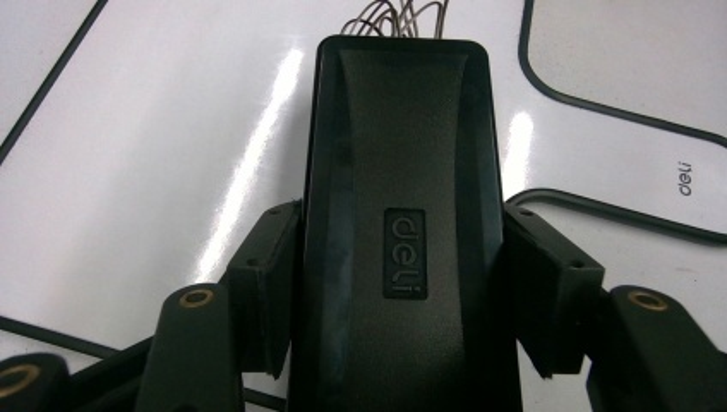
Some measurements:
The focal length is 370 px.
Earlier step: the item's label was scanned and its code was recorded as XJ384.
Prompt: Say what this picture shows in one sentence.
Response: A two-fingered black gripper has a black deli-branded block between its fingers, over a shiny white surface with dark lines.

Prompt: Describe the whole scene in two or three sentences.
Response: A black block with rounded corners and a raised deli logo sits between two black gripper fingers. Behind it is a glossy white surface with dark lines and bright streaks of reflected light. Some thin, looping wires show at the far end of the block.

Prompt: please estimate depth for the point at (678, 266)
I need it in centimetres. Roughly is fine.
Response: Roughly 12 cm from the viewpoint.

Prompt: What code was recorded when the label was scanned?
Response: The code was XJ384.

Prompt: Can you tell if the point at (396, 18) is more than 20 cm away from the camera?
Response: nope

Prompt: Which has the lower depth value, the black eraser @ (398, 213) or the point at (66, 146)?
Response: The black eraser @ (398, 213) is the nearer one.

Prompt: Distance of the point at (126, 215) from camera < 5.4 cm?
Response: nope

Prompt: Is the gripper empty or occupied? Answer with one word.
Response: Occupied

